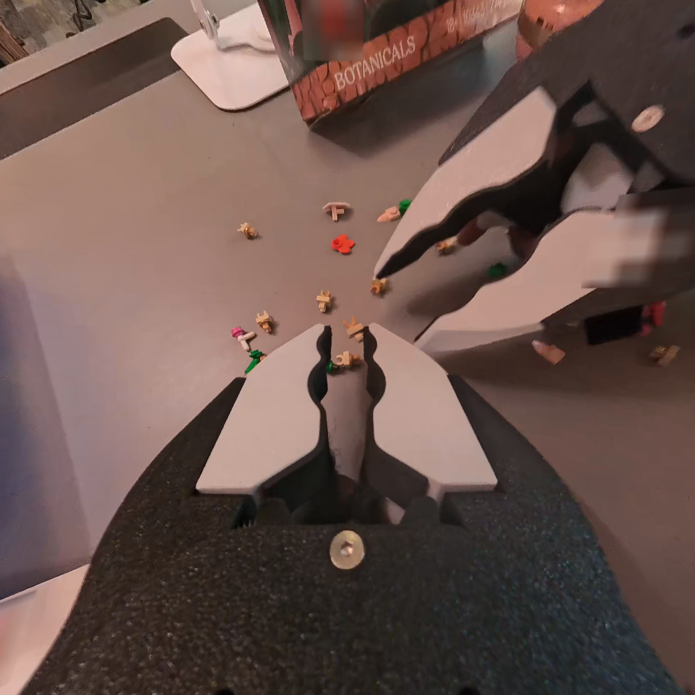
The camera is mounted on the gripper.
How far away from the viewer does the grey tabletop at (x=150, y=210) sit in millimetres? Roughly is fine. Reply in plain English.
Along the camera's viewing axis, the grey tabletop at (x=150, y=210) is 237 millimeters out.
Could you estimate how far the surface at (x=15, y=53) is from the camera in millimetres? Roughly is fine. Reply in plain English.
Along the camera's viewing axis, the surface at (x=15, y=53) is 1588 millimeters out.
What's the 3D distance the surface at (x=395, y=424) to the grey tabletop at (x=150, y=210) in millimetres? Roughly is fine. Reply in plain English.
distance from the surface at (x=395, y=424) to the grey tabletop at (x=150, y=210) is roughly 269 millimeters
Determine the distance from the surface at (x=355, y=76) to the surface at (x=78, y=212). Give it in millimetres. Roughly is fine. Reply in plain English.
Straight-line distance, the surface at (x=355, y=76) to the surface at (x=78, y=212): 247 millimeters.
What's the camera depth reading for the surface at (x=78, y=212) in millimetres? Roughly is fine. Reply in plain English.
From where the picture was taken, the surface at (x=78, y=212) is about 245 millimeters away.
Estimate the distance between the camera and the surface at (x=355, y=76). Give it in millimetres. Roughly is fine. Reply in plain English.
The distance from the camera to the surface at (x=355, y=76) is 200 millimeters.
